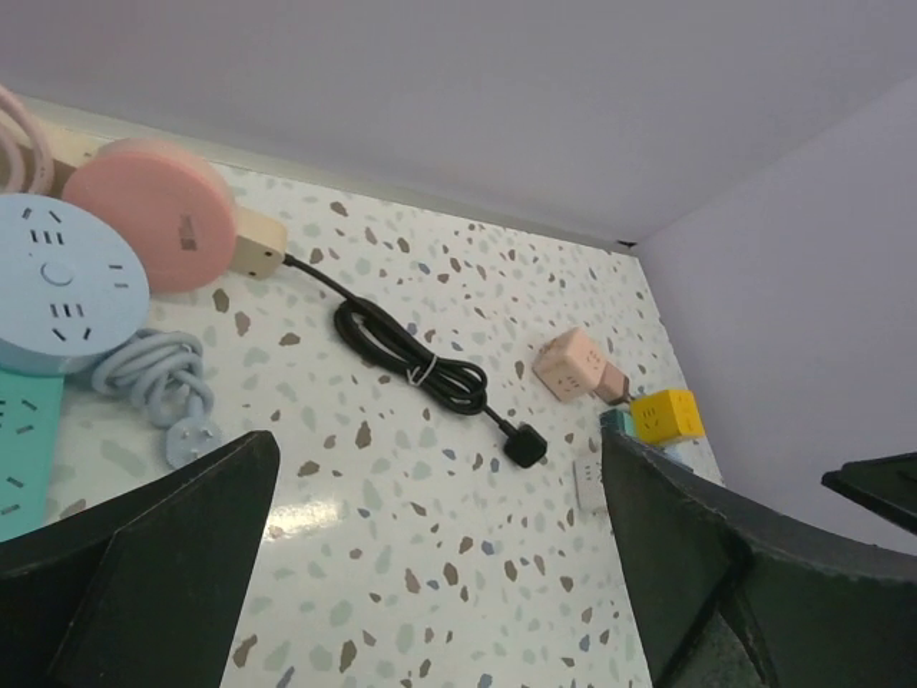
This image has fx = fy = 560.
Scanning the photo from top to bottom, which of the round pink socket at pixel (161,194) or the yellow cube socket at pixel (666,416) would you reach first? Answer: the round pink socket
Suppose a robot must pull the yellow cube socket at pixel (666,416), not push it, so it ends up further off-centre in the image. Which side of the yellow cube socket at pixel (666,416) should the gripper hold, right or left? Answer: right
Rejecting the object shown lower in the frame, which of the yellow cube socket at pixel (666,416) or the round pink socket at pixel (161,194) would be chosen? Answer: the round pink socket
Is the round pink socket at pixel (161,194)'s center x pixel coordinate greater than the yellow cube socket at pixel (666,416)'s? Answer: no
